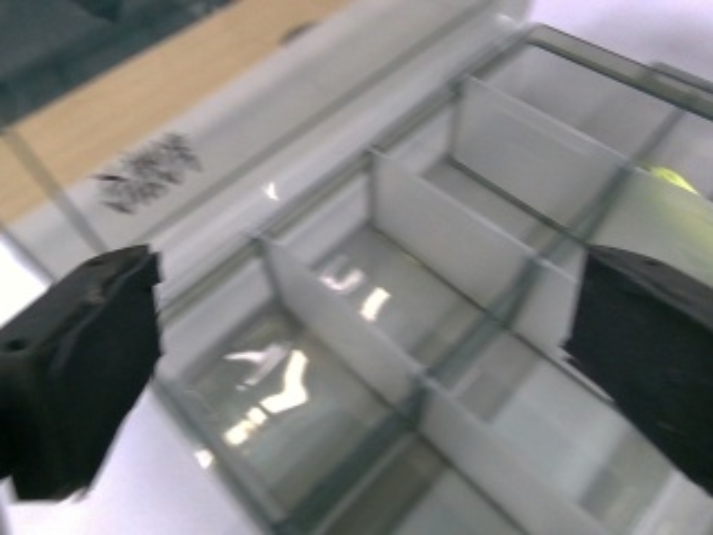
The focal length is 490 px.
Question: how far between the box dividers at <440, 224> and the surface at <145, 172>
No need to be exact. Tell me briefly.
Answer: Around 4 inches, point to point.

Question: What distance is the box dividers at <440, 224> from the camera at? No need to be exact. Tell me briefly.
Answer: I'd say 6 inches.

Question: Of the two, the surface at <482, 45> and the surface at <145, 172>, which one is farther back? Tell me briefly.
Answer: The farther one is the surface at <482, 45>.

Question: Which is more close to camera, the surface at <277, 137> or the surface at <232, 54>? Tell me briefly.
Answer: The surface at <232, 54> is closest.

